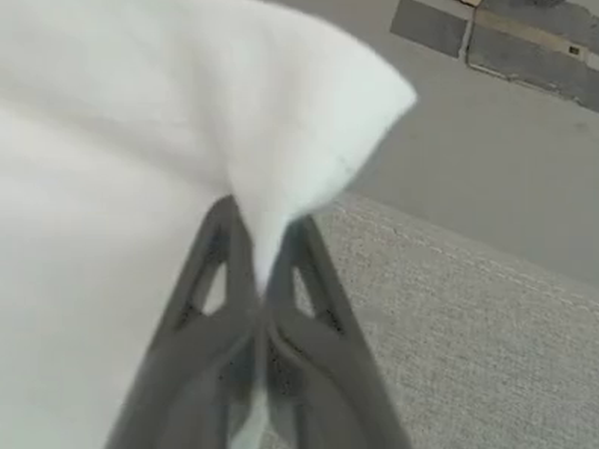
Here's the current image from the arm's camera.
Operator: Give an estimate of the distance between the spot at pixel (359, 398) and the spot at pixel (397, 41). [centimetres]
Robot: Straight line: 67.7 cm.
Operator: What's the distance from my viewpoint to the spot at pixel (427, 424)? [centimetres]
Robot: 23.2 cm.
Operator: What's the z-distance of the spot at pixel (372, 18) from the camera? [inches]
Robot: It's roughly 28.6 in from the lens.
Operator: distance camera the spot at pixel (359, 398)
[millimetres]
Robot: Depth: 75 mm.
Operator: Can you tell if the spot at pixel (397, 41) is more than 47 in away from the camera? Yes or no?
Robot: no
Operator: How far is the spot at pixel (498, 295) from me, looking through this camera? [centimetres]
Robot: Estimated at 26.3 cm.
